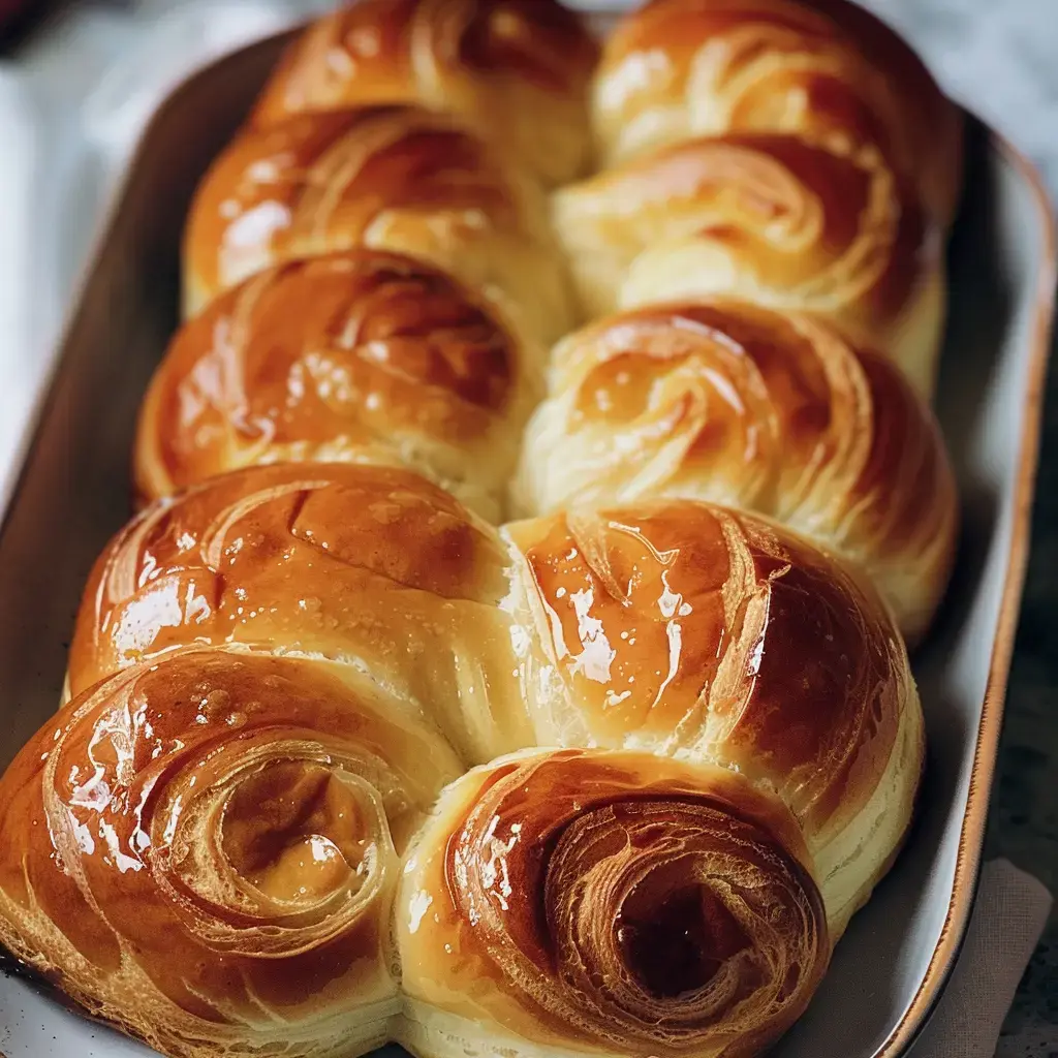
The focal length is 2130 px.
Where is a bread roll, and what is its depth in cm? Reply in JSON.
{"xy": [319, 590], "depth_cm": 39.9}
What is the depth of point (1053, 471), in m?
0.537
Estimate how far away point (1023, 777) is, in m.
0.472
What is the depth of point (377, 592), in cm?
40.0
